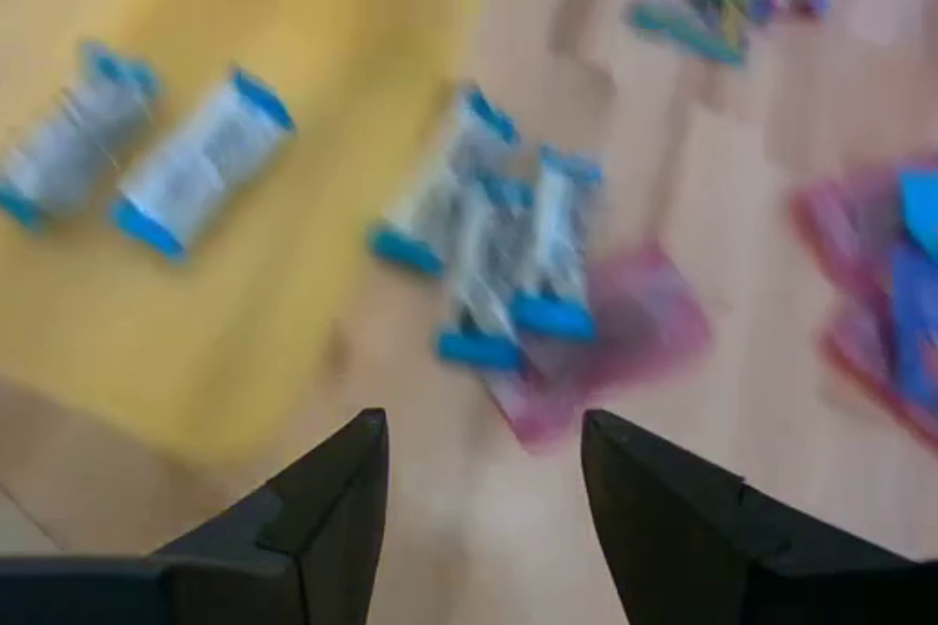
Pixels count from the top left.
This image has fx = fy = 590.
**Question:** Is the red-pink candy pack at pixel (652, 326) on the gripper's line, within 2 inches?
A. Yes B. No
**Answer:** B

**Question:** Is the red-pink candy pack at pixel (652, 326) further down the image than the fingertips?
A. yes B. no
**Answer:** B

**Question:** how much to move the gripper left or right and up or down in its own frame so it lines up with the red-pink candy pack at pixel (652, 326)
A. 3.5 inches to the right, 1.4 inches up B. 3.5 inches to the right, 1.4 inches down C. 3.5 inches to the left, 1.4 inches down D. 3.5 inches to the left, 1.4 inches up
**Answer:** B

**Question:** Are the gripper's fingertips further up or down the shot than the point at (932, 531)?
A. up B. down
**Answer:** A

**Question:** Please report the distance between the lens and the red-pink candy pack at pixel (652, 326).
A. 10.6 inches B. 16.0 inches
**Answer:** A

